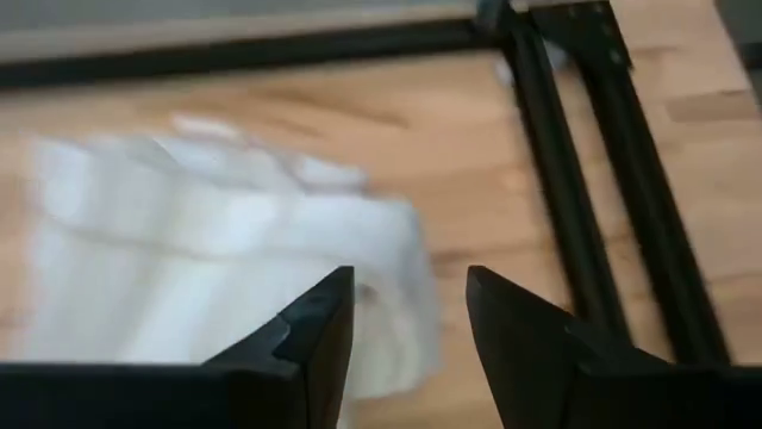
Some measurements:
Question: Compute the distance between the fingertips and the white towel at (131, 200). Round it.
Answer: 8 in

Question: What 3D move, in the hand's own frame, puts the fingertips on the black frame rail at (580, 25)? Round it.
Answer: right by 5 in, up by 3 in, forward by 8 in

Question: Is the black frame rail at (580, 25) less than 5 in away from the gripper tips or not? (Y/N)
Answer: N

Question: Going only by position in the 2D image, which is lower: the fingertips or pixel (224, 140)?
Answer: the fingertips

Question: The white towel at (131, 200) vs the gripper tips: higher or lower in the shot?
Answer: higher

